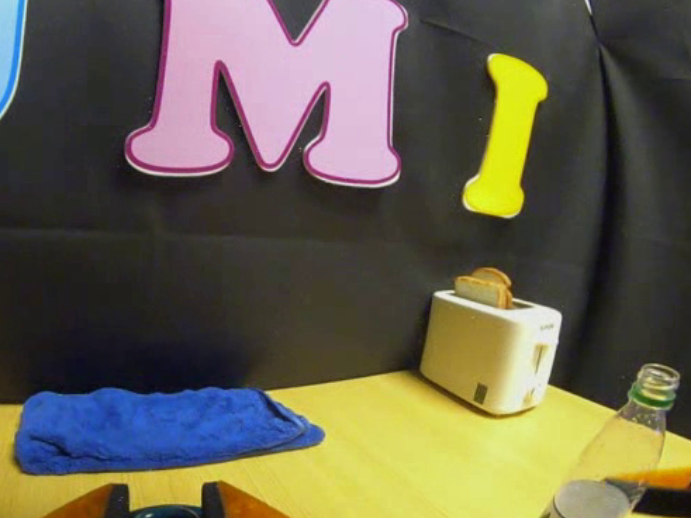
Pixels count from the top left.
Query: I want to know how far the blue towel at 162,427 is from pixel 201,9. [centimetres]
Result: 52.5 centimetres
Query: pixel 168,287 further from lens than pixel 328,407
Answer yes or no.
Result: No
Query: I need to know if the blue towel at 162,427 is closer than 70 centimetres to the camera. Answer yes or no.
Result: Yes
Query: Which would the camera see as farther away: pixel 159,393 or pixel 201,9?
Result: Pixel 159,393
Query: Pixel 352,399 or pixel 435,470, which one's closer?
Result: Pixel 435,470
Query: Range to pixel 398,69 in centimetres?
Result: 54.2 centimetres
Query: So how far is pixel 328,407 from pixel 352,399 in centimetres?
Result: 5.0 centimetres
Query: Straight-line distance, pixel 398,69 to pixel 435,470 in centimetres?
Result: 53.5 centimetres
